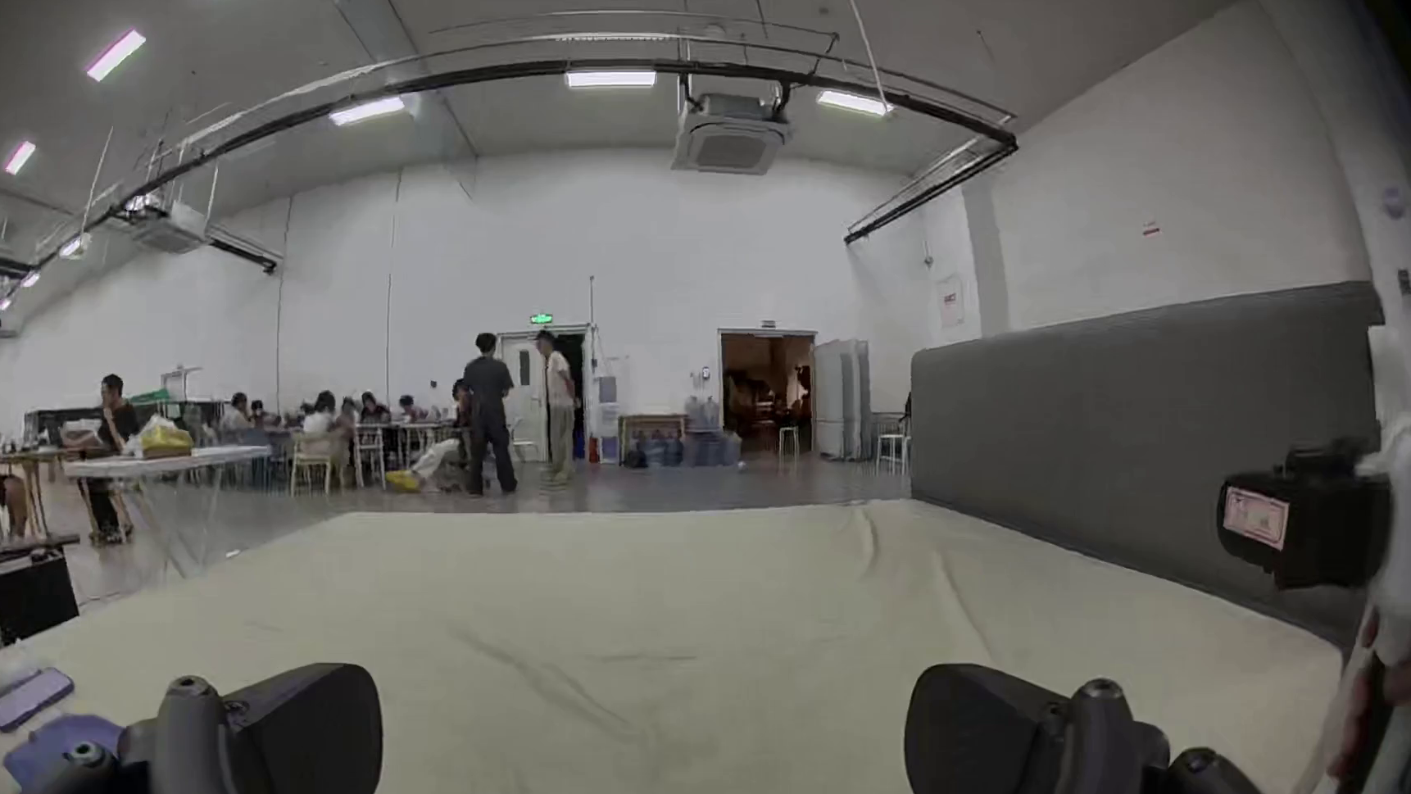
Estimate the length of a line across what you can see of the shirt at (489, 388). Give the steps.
Physical span: about 67.9 cm
Edges: (481, 356), (498, 421)
Span in the image = sqrt((498 - 481)^2 + (421 - 356)^2) = 67 px
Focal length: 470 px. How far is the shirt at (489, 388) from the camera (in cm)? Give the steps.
Depth = focal length * physical span / span in the image = 470 * 67.9 / 67 = 476.3 cm
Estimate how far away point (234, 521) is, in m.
3.033
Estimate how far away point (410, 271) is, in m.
6.850
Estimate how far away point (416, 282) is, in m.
6.868
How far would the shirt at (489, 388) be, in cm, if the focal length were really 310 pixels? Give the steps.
Depth = focal length * physical span / span in the image = 310 * 67.9 / 67 = 314.2 cm
